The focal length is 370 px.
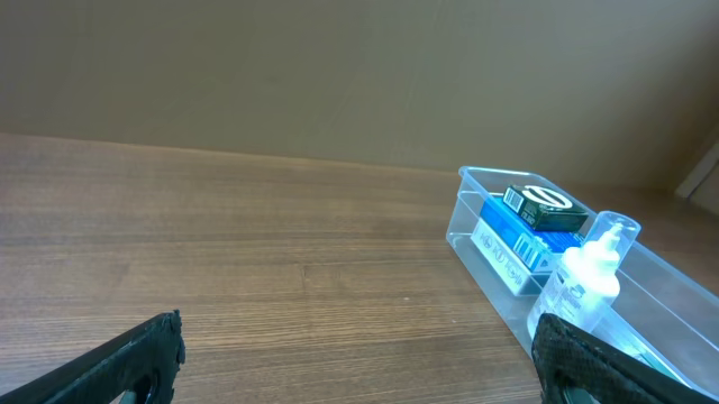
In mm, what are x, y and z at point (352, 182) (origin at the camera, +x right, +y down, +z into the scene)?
(-14, -33, 579)

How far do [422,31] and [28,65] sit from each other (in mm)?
539

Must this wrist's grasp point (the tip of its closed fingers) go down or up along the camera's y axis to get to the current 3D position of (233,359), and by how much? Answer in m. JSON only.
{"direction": "down", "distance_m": 0.084}

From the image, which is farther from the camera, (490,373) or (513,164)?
(513,164)

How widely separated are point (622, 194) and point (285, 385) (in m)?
0.850

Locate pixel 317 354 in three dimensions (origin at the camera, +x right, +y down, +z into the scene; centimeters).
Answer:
(-3.5, 12.2, 29.3)

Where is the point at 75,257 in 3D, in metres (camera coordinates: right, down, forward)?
(-0.260, 0.050, 0.329)

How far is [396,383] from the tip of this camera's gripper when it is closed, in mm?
219

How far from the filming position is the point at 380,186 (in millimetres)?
586

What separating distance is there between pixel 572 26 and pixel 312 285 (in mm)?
606

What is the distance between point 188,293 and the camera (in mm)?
321

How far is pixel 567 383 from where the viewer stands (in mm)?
82

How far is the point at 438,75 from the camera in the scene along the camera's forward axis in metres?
0.600

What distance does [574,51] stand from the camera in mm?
632

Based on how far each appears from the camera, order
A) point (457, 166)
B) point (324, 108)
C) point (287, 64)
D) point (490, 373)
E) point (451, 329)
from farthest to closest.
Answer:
point (457, 166) > point (324, 108) > point (287, 64) > point (451, 329) > point (490, 373)

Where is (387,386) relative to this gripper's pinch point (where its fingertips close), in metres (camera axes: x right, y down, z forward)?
(0.021, 0.108, 0.185)

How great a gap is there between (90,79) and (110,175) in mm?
146

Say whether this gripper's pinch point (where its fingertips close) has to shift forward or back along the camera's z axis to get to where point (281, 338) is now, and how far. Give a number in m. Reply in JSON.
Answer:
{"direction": "forward", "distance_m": 0.203}

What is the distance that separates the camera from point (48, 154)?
0.474 m

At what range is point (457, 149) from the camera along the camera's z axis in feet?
2.245

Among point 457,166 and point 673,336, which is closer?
point 673,336

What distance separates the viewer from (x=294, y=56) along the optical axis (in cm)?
53.5

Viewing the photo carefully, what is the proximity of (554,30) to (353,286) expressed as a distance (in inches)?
21.72

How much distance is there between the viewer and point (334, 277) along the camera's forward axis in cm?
37.7

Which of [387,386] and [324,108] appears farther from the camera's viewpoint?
[324,108]

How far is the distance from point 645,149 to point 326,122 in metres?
0.714

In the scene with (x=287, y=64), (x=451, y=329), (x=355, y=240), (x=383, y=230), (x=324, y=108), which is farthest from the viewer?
(x=324, y=108)
